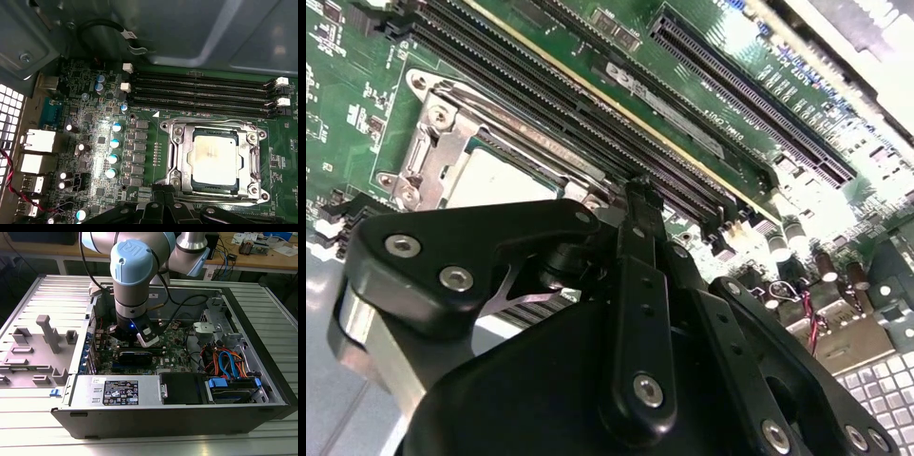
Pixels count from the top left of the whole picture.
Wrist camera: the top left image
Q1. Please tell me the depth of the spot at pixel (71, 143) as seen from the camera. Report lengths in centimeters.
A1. 17.5 centimeters.

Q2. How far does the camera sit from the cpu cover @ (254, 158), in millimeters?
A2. 166 millimeters.

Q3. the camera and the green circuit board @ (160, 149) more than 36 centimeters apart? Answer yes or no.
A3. No.

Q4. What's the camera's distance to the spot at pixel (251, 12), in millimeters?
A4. 118 millimeters.

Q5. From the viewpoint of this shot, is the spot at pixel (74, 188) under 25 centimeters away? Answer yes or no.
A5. Yes.

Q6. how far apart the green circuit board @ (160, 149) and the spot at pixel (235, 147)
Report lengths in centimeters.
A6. 6.8 centimeters.

